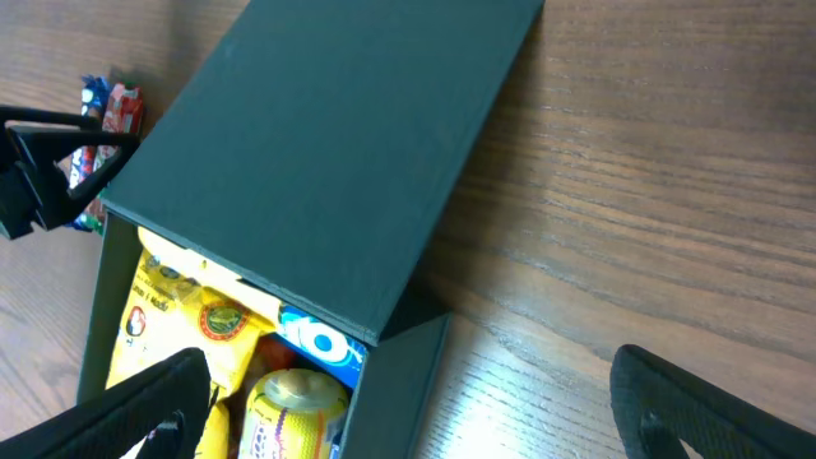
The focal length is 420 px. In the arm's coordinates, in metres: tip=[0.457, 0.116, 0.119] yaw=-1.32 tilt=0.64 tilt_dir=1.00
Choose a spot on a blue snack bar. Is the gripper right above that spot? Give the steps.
Blue snack bar: at (333, 349)
Where the gripper would land: (520, 303)
Offset right in the picture ≈ -0.088 m
Offset up in the picture ≈ -0.026 m
Picture right, in the arm's axes = (cos(yaw), sin(yaw)) = (cos(-1.32), sin(-1.32)) = (0.248, -0.969)
Picture up, in the arm's axes = (-sin(yaw), cos(yaw)) = (0.969, 0.248)
Move = offset right × picture right + offset up × picture up = -0.088 × (0.248, -0.969) + (-0.026) × (0.969, 0.248) = (-0.047, 0.079) m
Goal = tip + move = (0.457, 0.116) + (-0.047, 0.079) = (0.410, 0.195) m
Distance to move = √((-0.047)² + 0.079²) = 0.092 m
Lined up (within 0.02 m)? 0.092 ≥ 0.02, so no
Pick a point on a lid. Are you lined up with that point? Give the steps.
Lid: at (290, 172)
Where the gripper would land: (520, 303)
Offset right in the picture ≈ -0.099 m
Offset up in the picture ≈ 0.065 m
Picture right, in the arm's axes = (cos(yaw), sin(yaw)) = (cos(-1.32), sin(-1.32)) = (0.248, -0.969)
Picture up, in the arm's axes = (-sin(yaw), cos(yaw)) = (0.969, 0.248)
Move = offset right × picture right + offset up × picture up = -0.099 × (0.248, -0.969) + 0.065 × (0.969, 0.248) = (0.038, 0.112) m
Goal = tip + move = (0.457, 0.116) + (0.038, 0.112) = (0.495, 0.228) m
Distance to move = √(0.038² + 0.112²) = 0.118 m
Lined up (within 0.02 m)? 0.118 ≥ 0.02, so no
